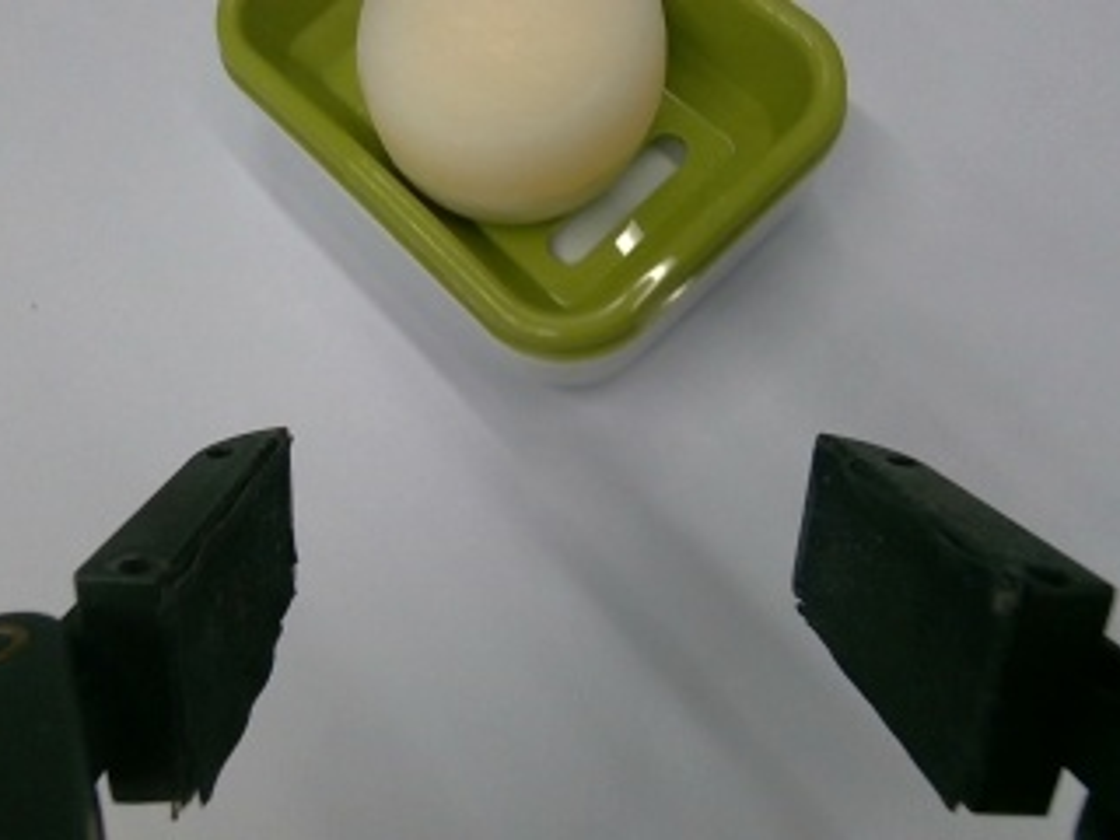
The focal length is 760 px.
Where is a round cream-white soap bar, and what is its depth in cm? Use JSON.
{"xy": [512, 85], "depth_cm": 15.0}
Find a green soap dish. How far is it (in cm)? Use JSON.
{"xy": [747, 124], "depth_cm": 17.5}
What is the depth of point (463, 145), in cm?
15.3
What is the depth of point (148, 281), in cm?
20.3
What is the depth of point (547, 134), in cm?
15.0
